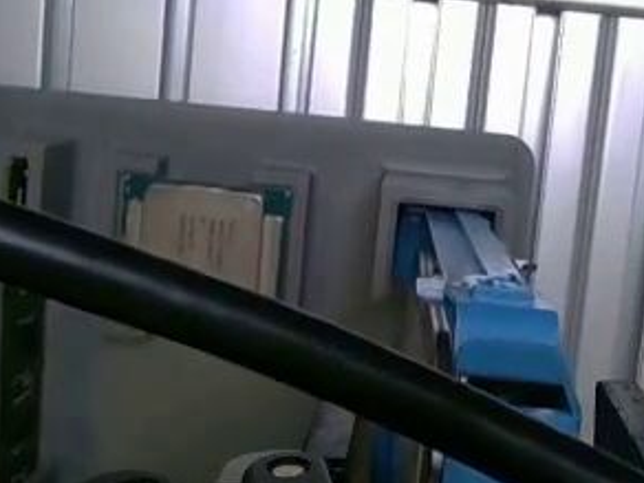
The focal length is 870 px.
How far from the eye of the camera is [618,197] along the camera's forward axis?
280 mm

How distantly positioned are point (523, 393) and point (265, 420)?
18.4 cm

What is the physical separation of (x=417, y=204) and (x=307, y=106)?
2.30 inches

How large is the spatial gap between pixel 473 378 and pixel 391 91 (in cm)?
17.4

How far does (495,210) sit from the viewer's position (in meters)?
0.243

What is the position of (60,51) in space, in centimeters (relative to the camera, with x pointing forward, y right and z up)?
(29.1, -8.5, 6.3)

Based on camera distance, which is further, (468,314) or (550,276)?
(550,276)

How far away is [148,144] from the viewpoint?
0.922 feet

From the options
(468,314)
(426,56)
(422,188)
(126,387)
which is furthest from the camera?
(126,387)

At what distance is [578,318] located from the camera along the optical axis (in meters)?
0.288

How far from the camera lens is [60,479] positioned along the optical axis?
30.5 centimetres

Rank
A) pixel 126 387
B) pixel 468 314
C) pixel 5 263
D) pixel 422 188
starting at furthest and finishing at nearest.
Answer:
pixel 126 387, pixel 422 188, pixel 468 314, pixel 5 263

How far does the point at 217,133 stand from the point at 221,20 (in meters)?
0.038

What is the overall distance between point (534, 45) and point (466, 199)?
0.064m

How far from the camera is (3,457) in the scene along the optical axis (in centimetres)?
28.2

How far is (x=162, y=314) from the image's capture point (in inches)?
2.93

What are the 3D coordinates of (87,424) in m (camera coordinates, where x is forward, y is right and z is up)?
(0.302, -0.077, -0.060)

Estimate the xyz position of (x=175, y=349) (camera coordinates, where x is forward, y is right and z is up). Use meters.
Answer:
(0.296, -0.047, -0.035)

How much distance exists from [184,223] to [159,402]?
65 mm

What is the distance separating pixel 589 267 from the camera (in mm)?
285

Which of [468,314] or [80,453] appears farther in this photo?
[80,453]

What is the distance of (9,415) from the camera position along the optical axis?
281 millimetres

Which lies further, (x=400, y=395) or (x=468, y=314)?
(x=468, y=314)
